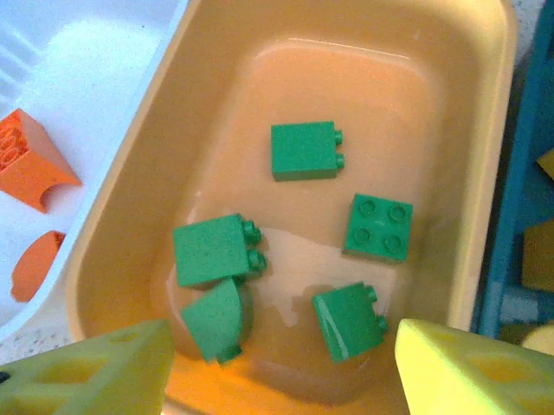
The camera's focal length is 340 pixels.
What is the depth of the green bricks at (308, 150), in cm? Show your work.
Actual span ≈ 3.8 cm
Edges: (271, 153), (336, 148)
Span in the image = √((336 - 271)² + (153 - 148)²) = 65 px
Depth = focal length × actual span / span in the image = 340 × 3.8 / 65 = 19.9 cm
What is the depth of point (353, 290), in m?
0.17
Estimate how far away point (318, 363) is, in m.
0.18
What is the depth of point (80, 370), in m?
0.07
